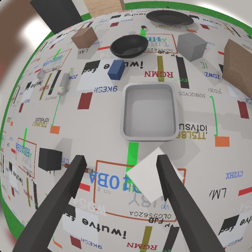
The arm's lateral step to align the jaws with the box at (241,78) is twenty-seven centimetres right.
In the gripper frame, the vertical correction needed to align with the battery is six centimetres up.
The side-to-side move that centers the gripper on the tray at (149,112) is five centimetres right.
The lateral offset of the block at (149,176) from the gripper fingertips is three centimetres right.
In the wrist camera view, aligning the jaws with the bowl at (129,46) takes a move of one centimetre right and sixteen centimetres up.
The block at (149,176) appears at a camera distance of thirteen centimetres.
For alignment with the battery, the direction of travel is left.
